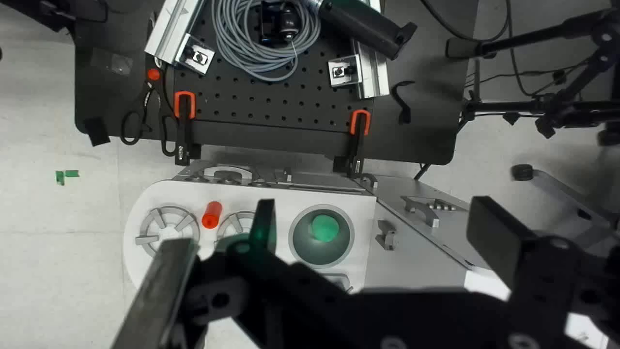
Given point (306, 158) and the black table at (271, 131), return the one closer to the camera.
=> The black table at (271, 131)
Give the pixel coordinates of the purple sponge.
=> Purple sponge not visible
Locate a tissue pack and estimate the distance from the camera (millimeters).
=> Not in frame
